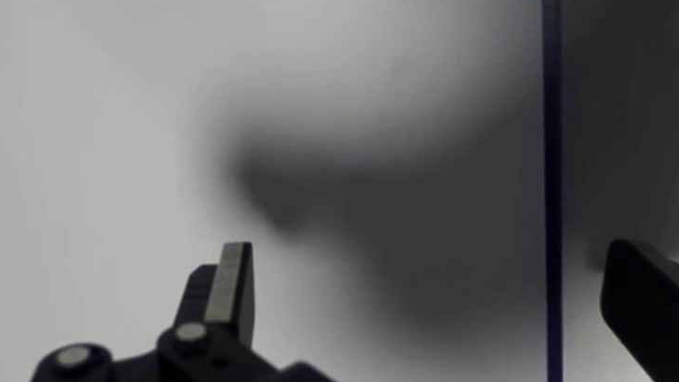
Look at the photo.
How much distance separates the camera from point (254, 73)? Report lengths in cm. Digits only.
20.0
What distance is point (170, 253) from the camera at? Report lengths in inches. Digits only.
9.0
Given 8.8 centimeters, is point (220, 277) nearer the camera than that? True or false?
false
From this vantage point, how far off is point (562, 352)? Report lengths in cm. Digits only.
18.6
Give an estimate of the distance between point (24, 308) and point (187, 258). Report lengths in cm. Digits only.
9.1
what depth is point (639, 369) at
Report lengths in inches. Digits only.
7.1
